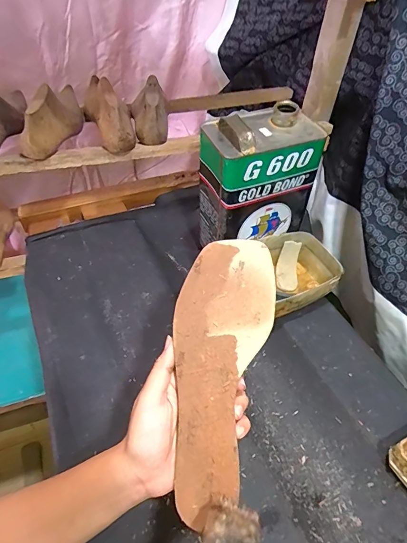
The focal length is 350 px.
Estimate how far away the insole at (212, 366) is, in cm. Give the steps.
Endpoints: (247, 240), (190, 529)
Real size ≈ 25.3 cm
Size in the image = √((247 − 190)² + (529 − 240)²) = 295 px
Distance = focal length × real size ÷ size in the image = 350 × 25.3 ÷ 295 = 30.0 cm
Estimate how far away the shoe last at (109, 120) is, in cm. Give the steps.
Endpoints: (91, 77), (132, 149)
Real size ≈ 13.7 cm
Size in the image = √((132 − 91)² + (149 − 77)²) = 83 px
Distance = focal length × real size ÷ size in the image = 350 × 13.7 ÷ 83 = 57.8 cm
